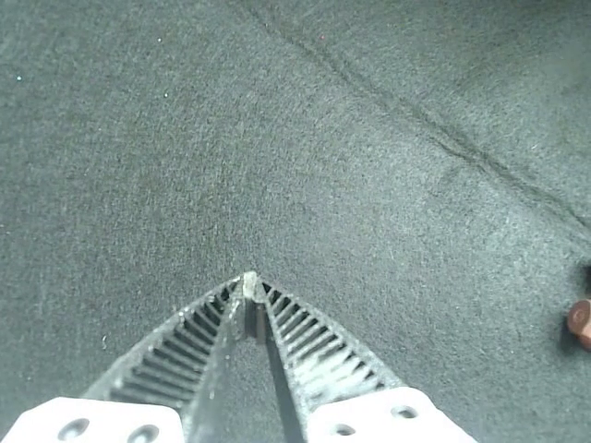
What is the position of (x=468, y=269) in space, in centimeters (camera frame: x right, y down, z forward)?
(7.3, 2.0, 17.5)

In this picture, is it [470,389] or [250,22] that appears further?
[250,22]

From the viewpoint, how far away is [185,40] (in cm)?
22.8

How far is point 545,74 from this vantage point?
0.215 meters

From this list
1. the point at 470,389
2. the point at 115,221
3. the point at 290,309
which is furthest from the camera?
the point at 115,221

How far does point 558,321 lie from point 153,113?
20.4 cm

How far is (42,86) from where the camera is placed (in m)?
0.216

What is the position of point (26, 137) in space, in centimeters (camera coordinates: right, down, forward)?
(-13.1, -4.1, 20.4)

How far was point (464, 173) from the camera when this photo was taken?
7.63 inches

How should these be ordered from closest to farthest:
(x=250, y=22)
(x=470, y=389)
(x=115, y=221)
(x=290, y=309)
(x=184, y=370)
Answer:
(x=184, y=370)
(x=290, y=309)
(x=470, y=389)
(x=115, y=221)
(x=250, y=22)

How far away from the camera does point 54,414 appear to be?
0.071m

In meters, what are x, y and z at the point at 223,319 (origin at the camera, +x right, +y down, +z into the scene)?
(-0.018, 0.025, 0.107)

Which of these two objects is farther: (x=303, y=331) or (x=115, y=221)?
(x=115, y=221)

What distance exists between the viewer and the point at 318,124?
205 millimetres

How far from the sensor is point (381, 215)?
0.610 ft

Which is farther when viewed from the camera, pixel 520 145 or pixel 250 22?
pixel 250 22

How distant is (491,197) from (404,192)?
0.039 metres

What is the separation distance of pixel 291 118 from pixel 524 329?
138 millimetres

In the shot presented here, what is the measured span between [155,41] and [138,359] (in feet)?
0.631

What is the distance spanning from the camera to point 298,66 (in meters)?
0.219

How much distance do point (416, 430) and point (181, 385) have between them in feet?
0.151

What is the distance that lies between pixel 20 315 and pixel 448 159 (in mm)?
198

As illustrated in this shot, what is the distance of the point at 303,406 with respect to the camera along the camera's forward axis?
0.080 m
